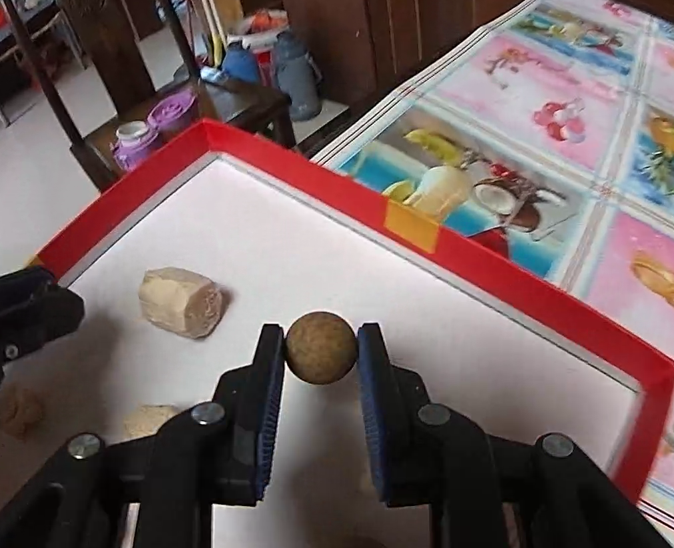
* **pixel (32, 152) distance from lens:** 75.6 in
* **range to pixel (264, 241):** 7.5 in
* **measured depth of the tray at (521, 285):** 5.6 in
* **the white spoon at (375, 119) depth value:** no white spoon in view
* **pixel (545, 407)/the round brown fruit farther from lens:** pixel (545, 407)
